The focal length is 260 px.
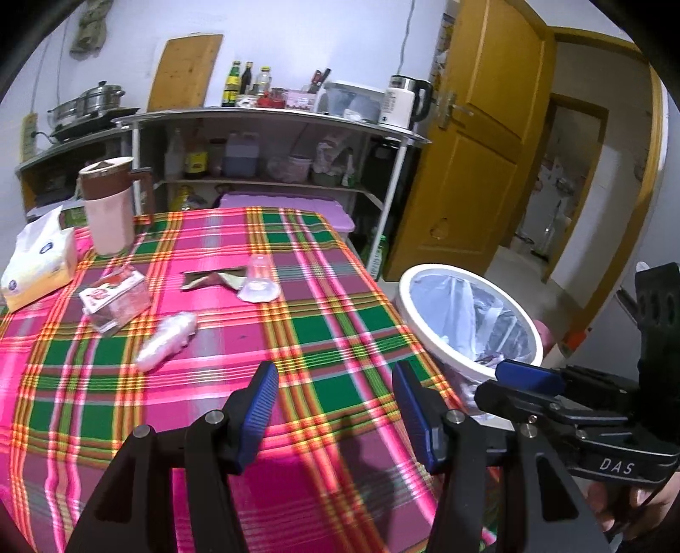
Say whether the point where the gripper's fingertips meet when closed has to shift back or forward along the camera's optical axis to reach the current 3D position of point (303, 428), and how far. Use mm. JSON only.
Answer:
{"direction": "forward", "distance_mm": 46}

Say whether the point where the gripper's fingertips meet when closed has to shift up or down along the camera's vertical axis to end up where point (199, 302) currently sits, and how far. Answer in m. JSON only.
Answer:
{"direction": "up", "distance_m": 0.030}

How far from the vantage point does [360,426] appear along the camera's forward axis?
0.187 meters

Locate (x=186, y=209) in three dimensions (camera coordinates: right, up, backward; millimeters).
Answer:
(-733, 428, -1068)

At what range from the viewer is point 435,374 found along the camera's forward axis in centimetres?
24.1

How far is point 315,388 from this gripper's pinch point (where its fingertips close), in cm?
8.9

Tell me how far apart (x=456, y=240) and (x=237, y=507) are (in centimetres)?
146.6

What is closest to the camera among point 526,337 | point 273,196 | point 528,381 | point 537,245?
point 528,381

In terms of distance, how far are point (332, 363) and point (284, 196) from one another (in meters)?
1.074

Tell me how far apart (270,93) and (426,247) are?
1.078 metres

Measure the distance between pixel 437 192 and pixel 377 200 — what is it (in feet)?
0.953

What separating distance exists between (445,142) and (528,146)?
69.6cm

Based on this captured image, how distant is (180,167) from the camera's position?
0.928m

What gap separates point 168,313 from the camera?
0.232 meters

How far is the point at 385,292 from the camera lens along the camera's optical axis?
1261 mm

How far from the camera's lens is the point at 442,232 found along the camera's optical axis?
48.83 inches

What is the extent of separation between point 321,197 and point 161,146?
84.0cm

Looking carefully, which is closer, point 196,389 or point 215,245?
point 196,389

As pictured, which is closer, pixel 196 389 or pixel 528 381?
pixel 528 381

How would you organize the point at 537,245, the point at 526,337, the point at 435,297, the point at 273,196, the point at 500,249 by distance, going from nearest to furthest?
the point at 526,337
the point at 435,297
the point at 273,196
the point at 500,249
the point at 537,245

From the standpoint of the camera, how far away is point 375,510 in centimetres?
13.3

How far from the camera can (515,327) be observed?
14.61 inches

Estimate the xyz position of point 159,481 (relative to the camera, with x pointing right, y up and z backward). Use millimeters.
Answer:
(-52, -53, -48)

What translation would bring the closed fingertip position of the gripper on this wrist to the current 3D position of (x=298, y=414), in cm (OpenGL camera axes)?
(-2.9, -5.5, -5.5)

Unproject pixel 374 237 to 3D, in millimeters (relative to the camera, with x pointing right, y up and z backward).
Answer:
(165, 266, -1134)

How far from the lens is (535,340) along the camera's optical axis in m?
0.310

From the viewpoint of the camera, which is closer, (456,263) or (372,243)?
(372,243)
